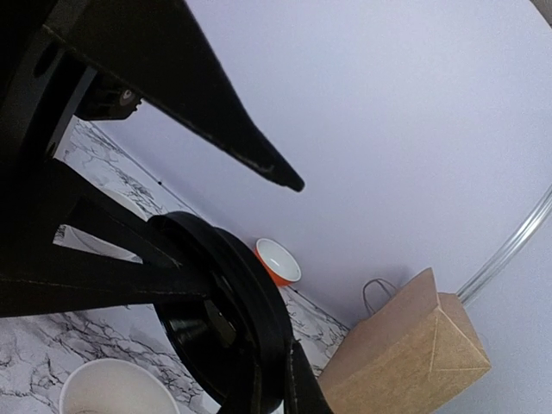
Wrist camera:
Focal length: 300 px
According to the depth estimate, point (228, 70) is 22.9 inches from the camera.
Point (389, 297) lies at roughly 26.4 inches from the camera.
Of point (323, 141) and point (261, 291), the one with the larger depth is point (323, 141).
